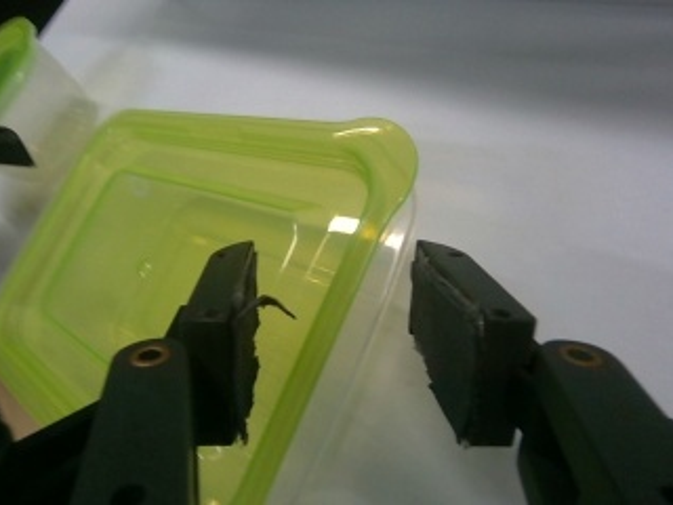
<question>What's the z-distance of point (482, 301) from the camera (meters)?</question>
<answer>0.077 m</answer>
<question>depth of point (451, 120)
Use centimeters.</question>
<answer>16.7 cm</answer>
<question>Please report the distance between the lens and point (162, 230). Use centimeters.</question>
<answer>21.4 cm</answer>
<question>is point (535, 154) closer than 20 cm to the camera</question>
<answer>yes</answer>
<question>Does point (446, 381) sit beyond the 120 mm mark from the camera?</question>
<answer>no</answer>
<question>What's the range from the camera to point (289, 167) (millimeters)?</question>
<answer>193 mm</answer>
